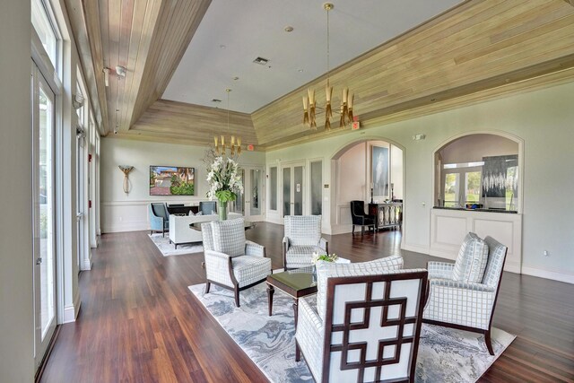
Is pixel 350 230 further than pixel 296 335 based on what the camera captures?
Yes

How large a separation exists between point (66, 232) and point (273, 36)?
383cm

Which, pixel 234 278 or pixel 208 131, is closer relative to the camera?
pixel 234 278

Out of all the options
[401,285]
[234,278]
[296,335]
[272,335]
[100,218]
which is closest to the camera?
[401,285]

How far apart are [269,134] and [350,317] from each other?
870 cm

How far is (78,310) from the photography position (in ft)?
10.7

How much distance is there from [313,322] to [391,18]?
4005 millimetres

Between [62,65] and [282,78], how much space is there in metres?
4.05

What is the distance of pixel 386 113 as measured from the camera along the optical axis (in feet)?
22.0

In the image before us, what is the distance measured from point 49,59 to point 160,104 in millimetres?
5828

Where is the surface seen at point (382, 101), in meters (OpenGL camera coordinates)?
(2.05, 1.93, -6.00)

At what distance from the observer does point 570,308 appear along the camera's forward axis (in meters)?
3.41

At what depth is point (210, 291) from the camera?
13.0 ft

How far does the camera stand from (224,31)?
421 centimetres

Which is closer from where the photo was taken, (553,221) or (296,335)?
(296,335)

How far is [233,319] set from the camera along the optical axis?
313 cm

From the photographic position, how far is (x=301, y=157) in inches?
398

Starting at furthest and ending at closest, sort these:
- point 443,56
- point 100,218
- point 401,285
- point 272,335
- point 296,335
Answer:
point 100,218, point 443,56, point 272,335, point 296,335, point 401,285

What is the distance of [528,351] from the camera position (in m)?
2.55

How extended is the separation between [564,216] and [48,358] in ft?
22.3

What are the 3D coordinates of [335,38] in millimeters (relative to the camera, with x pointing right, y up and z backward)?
(768, 2411, -4391)

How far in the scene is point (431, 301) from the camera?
257cm

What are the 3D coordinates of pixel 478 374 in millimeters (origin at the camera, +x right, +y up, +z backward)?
(1525, -1457, -2225)
